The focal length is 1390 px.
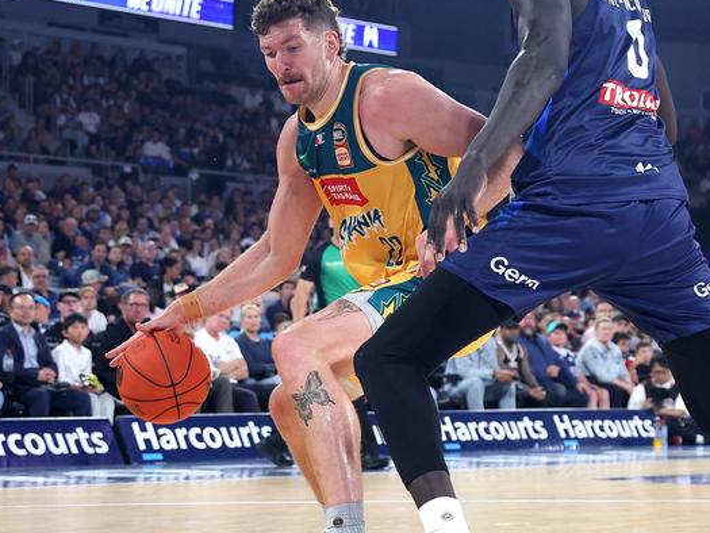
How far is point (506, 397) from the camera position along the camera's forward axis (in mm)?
14965

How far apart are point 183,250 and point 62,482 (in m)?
8.33

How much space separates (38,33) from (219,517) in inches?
804

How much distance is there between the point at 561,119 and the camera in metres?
3.86

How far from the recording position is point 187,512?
757cm

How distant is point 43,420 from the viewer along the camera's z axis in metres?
11.6

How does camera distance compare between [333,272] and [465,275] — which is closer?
[465,275]

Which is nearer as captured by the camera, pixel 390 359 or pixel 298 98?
pixel 390 359

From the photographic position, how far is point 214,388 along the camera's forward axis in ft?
41.7

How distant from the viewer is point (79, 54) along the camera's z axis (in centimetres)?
2486

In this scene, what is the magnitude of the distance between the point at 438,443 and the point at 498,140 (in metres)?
0.86

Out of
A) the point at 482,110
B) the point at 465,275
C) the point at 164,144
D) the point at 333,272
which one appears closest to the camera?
the point at 465,275

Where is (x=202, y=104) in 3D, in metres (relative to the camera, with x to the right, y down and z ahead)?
(-2.91, -3.08, 26.59)

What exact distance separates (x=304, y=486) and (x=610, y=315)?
851 cm

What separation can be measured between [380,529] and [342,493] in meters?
2.14

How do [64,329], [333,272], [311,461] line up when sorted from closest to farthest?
[311,461] → [333,272] → [64,329]

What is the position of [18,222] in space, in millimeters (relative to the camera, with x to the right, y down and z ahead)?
(-4318, -563, 17932)

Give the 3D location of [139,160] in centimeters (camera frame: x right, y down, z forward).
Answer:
(-363, -179, 2359)

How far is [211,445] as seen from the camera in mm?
12593

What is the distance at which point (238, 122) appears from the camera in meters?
26.8

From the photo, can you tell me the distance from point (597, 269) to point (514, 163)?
0.38 meters

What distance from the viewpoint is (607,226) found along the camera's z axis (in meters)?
3.79

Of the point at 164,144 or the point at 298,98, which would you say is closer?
the point at 298,98
